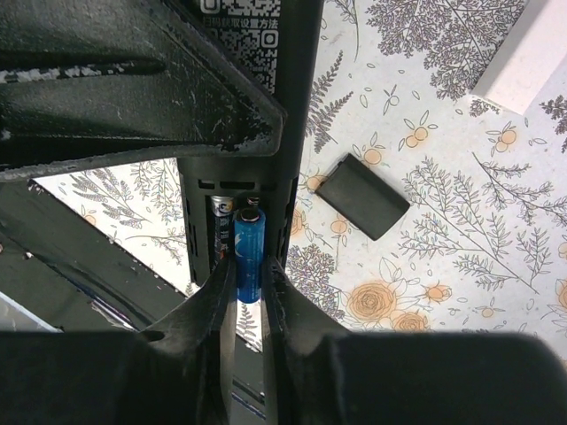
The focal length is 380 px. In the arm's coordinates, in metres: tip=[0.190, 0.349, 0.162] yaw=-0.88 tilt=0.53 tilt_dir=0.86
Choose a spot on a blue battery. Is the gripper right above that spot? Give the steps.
Blue battery: at (251, 252)
Where the gripper would land: (248, 263)
Gap right in the image: about 0.003 m
Gap up in the image: about 0.012 m
Image right, in the arm's axes = (cos(yaw), sin(yaw)) = (cos(-0.88), sin(-0.88)) = (0.637, -0.771)
Image up, in the arm's axes = (-sin(yaw), cos(yaw)) = (0.771, 0.637)
Move = gap right * image right + gap up * image up = 0.003 * (0.637, -0.771) + 0.012 * (0.771, 0.637) = (0.011, 0.005) m
Goal = tip + move = (0.190, 0.349) + (0.011, 0.005) = (0.201, 0.354) m
Length of the move = sqrt(0.011^2 + 0.005^2) = 0.012 m
Lined up (within 0.02 m)? 0.012 < 0.02, so yes
